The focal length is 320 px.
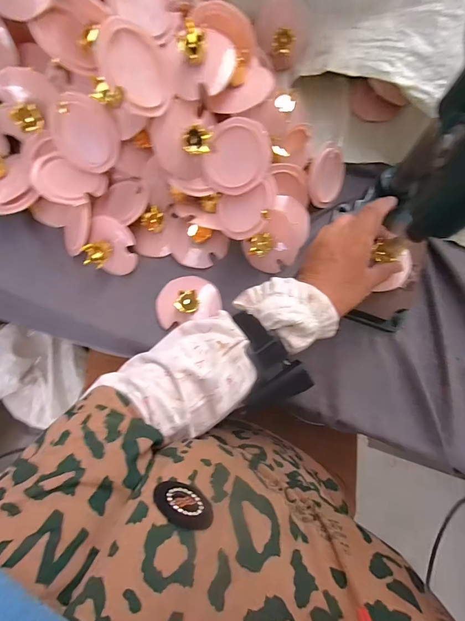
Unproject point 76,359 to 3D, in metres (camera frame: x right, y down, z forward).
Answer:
(-0.324, 0.101, 0.656)

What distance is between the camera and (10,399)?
63.4 centimetres

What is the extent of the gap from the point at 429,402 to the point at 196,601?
33.4 cm

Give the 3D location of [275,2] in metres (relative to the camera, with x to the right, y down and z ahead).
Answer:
(0.056, -0.403, 0.415)

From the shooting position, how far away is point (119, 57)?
279 mm

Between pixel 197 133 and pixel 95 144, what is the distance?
0.384 ft

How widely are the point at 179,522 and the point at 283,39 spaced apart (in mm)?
548

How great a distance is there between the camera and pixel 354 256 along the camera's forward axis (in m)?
0.31

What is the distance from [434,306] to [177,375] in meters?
0.34

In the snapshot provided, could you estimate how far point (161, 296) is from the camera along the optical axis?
38.7 cm

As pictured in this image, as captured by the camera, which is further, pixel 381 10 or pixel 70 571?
pixel 381 10

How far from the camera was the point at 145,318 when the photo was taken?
1.333ft

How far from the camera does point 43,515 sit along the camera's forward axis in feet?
0.57

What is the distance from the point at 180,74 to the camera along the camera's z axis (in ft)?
1.05

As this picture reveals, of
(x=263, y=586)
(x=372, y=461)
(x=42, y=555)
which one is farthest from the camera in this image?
(x=372, y=461)

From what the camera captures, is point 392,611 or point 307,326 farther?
point 307,326

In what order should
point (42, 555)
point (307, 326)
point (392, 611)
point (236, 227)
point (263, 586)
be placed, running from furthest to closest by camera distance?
point (236, 227)
point (307, 326)
point (392, 611)
point (263, 586)
point (42, 555)

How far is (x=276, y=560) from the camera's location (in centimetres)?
20.2

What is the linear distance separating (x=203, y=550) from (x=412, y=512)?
1.08 m

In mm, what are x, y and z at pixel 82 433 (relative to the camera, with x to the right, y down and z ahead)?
(-105, 86, 221)

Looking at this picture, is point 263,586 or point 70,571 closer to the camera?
point 70,571

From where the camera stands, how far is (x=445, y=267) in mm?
410

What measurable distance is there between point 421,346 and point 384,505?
2.900 feet
